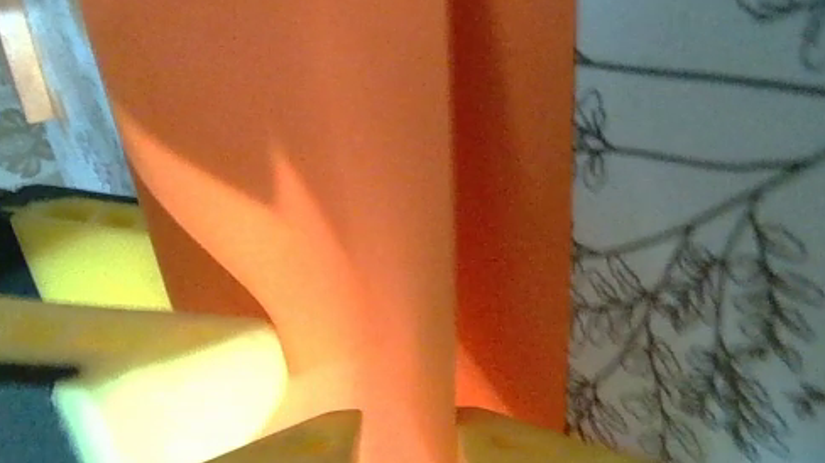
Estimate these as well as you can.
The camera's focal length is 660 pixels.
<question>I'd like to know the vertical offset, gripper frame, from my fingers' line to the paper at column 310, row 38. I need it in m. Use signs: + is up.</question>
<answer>0.052</answer>
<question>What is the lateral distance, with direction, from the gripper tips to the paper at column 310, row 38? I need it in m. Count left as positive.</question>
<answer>0.013</answer>
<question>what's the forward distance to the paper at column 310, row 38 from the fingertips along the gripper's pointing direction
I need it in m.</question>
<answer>0.020</answer>
